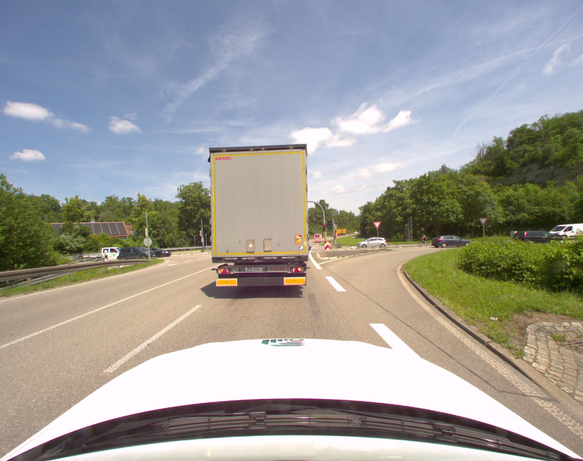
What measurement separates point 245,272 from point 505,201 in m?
75.0

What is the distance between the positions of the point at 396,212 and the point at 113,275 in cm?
4792

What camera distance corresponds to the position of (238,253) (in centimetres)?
676

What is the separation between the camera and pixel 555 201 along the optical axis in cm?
5451

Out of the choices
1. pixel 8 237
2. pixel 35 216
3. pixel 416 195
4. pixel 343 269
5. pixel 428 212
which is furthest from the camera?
pixel 428 212

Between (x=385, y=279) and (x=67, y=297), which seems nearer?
(x=67, y=297)

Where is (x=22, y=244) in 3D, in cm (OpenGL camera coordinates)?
(-1623, -85, -1488)

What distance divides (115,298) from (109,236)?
65098mm

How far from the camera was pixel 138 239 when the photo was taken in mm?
59810

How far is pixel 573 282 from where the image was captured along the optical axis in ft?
19.6

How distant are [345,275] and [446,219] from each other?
48.1 m

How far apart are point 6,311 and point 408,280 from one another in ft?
37.6

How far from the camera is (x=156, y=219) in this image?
61151mm

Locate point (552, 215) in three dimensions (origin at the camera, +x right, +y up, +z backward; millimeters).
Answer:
(51640, 2753, -54587)

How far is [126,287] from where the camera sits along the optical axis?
355 inches

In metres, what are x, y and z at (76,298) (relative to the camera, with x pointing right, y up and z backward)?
(-6.22, -1.95, -7.17)

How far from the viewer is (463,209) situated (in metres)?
47.4

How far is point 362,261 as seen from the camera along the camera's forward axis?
57.2 ft

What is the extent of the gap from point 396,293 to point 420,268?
366cm

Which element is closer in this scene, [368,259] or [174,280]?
[174,280]

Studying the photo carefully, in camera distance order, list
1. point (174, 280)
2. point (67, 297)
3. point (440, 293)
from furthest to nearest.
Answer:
point (174, 280) > point (67, 297) > point (440, 293)

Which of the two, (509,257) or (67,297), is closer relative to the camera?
(67,297)

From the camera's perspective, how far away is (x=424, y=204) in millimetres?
50078
